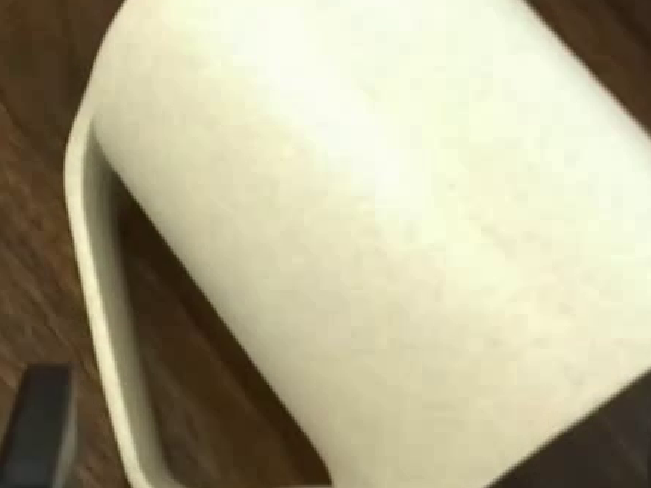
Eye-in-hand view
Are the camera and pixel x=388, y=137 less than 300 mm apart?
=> yep
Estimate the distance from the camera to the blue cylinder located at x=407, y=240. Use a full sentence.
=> I don't see any blue cylinder in this image.
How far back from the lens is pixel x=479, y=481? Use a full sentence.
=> Pixel x=479, y=481 lies at roughly 152 mm from the camera.
